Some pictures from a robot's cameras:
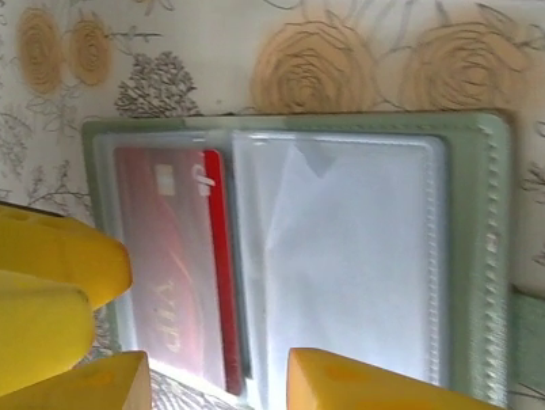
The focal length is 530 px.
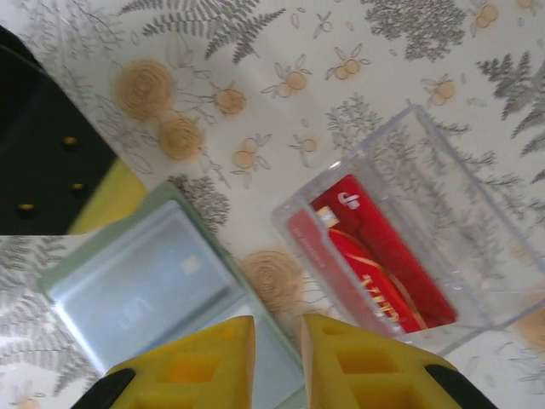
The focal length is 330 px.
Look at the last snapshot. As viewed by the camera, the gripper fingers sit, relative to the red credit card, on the left.
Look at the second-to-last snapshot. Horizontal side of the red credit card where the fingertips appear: right
